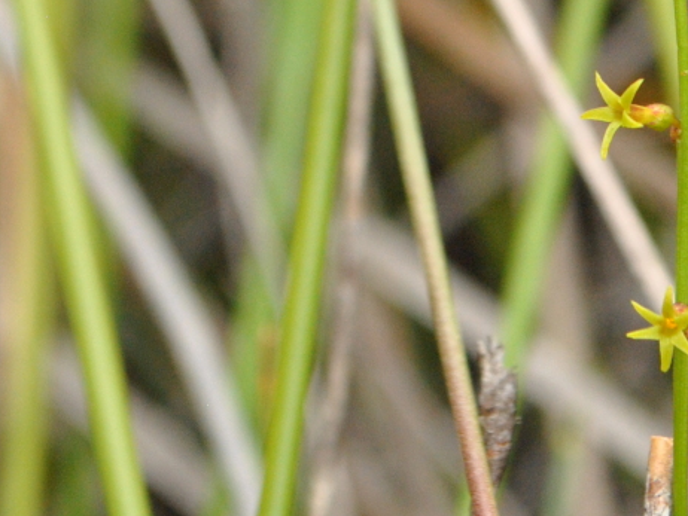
Prompt: Where along the depth axis is the dried seed pod, counting from the camera? Give it in millimeters.
Response: 155 millimetres.

